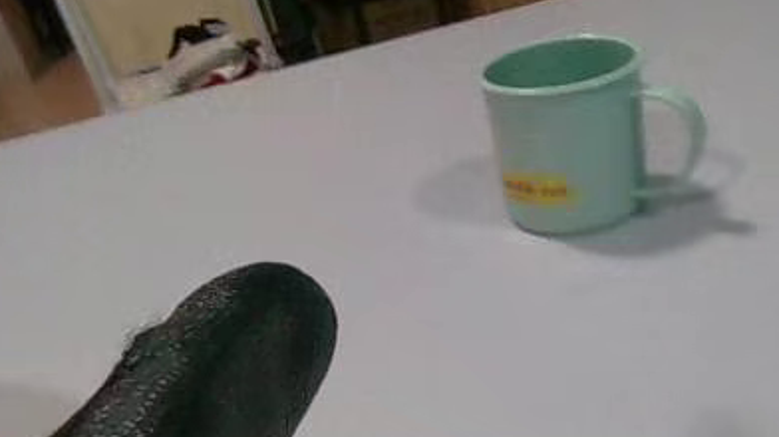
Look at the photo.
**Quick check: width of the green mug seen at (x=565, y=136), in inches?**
The green mug seen at (x=565, y=136): about 3.7 in.

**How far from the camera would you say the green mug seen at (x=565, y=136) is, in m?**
The camera is 0.355 m from the green mug seen at (x=565, y=136).

